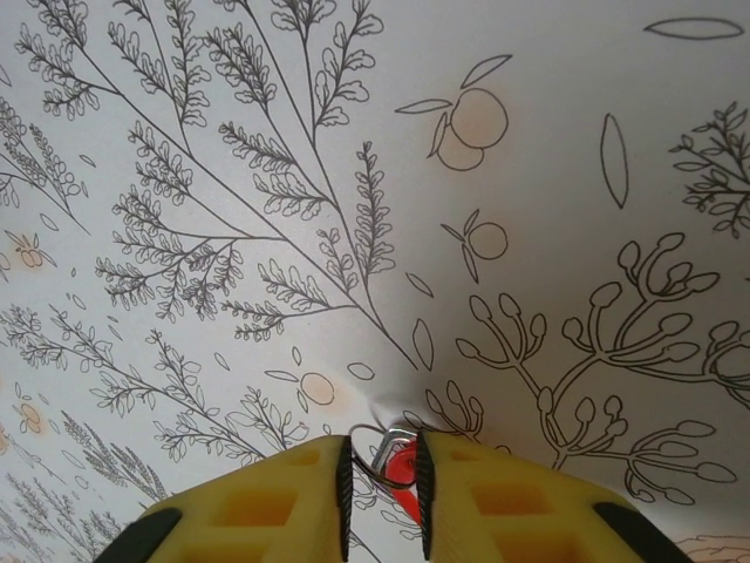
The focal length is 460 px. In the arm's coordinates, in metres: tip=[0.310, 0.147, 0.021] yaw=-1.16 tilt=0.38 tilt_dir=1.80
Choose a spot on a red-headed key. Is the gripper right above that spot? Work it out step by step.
Red-headed key: at (401, 466)
Going straight down, the gripper lands at: (401, 421)
Gap right in the picture: about 0.000 m
Gap up in the picture: about -0.012 m
Picture right, in the arm's axes = (cos(yaw), sin(yaw)) = (cos(-1.16), sin(-1.16)) = (0.399, -0.917)
Picture up, in the arm's axes = (-sin(yaw), cos(yaw)) = (0.917, 0.399)
Move = gap right * picture right + gap up * picture up = 0.000 * (0.399, -0.917) + (-0.012) * (0.917, 0.399) = (-0.011, -0.005) m
New position = tip + move = (0.310, 0.147) + (-0.011, -0.005) = (0.299, 0.142) m
Distance to move = sqrt((-0.011)^2 + (-0.005)^2) = 0.012 m
Lined up (within 0.02 m)? 0.012 < 0.02, so yes
